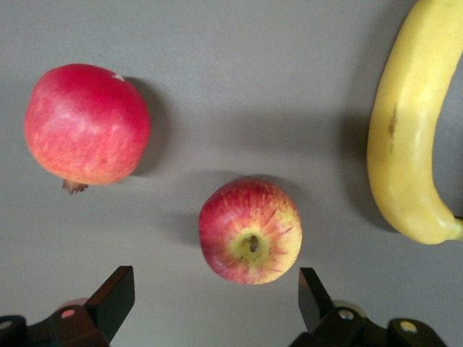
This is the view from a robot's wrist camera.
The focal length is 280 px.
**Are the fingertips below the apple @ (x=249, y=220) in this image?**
Yes.

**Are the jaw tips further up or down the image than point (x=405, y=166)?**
The jaw tips are further down in the image.

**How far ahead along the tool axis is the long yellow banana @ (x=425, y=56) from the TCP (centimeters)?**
Around 2.0 cm forward.

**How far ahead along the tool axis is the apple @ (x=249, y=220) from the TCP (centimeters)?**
Around 1.5 cm forward.

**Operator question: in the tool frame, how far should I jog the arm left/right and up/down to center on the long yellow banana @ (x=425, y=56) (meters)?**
It's 0.129 m to the right and 0.136 m up.

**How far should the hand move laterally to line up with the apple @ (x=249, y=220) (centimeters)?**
That's 2.0 cm to the right.

